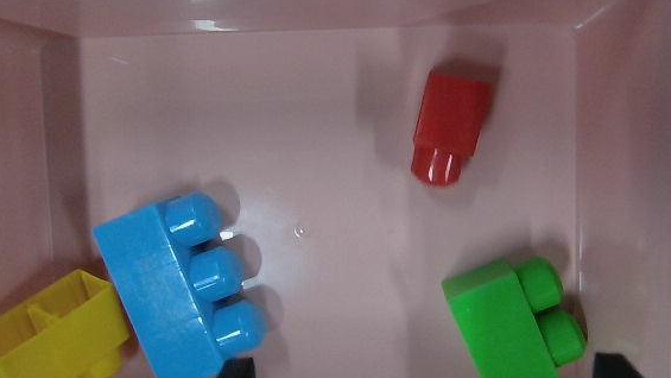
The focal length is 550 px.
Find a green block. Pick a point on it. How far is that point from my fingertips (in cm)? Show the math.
Where the fingertips would meet: at (422, 371), depth: about 16.0 cm
Green block: at (518, 338), depth: about 28.0 cm
Ahead = object depth - fingertip depth = 28.0 - 16.0 = 12.0 cm
Right of the fingertips: about 5.7 cm
Down from the fingertips: about 2.8 cm
Total distance = sqrt(ahead^2 + right^2 + down^2) = sqrt(12.0^2 + 5.7^2 + 2.8^2) = 13.6 cm
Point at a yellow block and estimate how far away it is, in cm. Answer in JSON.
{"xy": [62, 335], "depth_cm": 27.1}
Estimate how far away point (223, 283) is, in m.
0.290
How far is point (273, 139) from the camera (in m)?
0.310
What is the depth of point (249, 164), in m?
0.311
